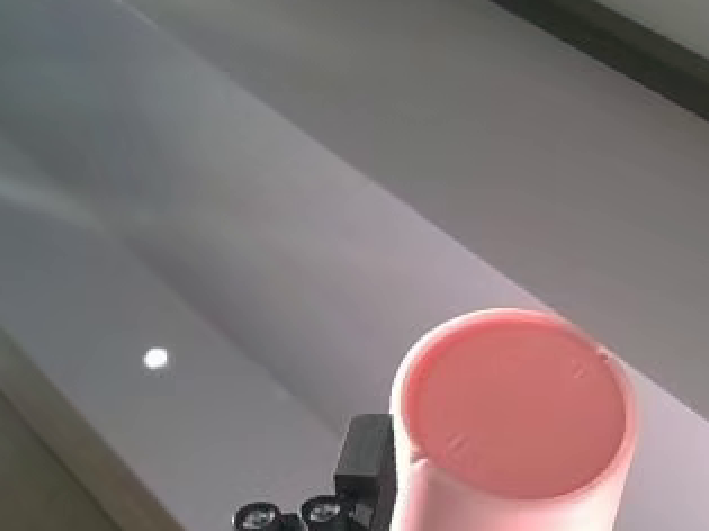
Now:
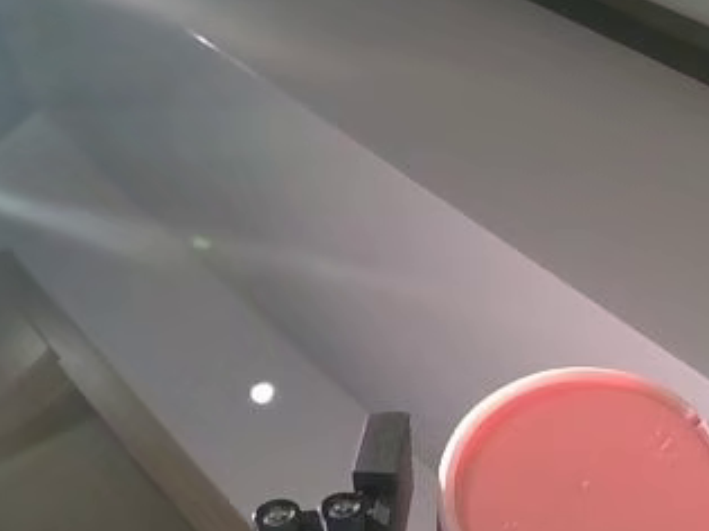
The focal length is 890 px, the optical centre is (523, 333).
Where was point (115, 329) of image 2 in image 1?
[3, 286]
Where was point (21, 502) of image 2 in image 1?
out of view
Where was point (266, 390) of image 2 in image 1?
[160, 355]
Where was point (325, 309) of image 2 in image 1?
[227, 271]
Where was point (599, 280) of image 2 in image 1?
[502, 250]
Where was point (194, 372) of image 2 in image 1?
[88, 332]
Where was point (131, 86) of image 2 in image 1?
[24, 33]
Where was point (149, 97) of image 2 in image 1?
[44, 46]
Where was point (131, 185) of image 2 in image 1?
[21, 136]
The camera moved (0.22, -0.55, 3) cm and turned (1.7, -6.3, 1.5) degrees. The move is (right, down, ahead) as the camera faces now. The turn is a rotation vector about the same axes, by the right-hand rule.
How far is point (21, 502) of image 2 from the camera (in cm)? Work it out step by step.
Same point in image 1: out of view, so can't triangulate
Estimated depth ~ 135.8 cm
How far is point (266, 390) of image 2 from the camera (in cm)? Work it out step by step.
Same point in image 1: (160, 355)
Lens distortion: small
Without the rotation = (160, 355) rotated by (-1.7, 6.3, -1.5) degrees = (270, 388)
Disparity in x = 270 - 266 = 4 px, too small to triangulate
Estimated depth ~ 141.6 cm
